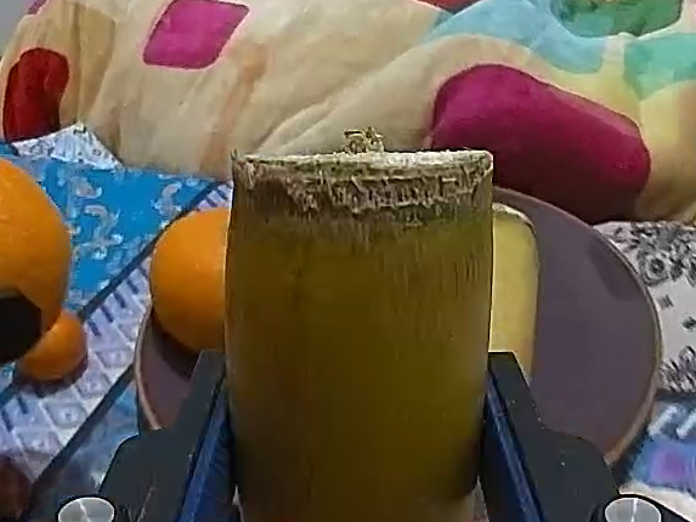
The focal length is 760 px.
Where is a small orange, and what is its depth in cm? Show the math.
Position in the image: (186, 261)
Endpoints: (184, 346), (190, 212)
Apparent size = sqrt((190 - 184)^2 + (346 - 212)^2) = 134 px
Actual size: about 5.0 cm
Depth = focal length * actual size / apparent size = 760 * 5.0 / 134 = 28.4 cm
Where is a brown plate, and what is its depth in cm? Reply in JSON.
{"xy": [598, 339], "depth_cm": 26.5}
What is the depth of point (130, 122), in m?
0.659
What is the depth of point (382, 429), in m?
0.094
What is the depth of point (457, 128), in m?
0.496
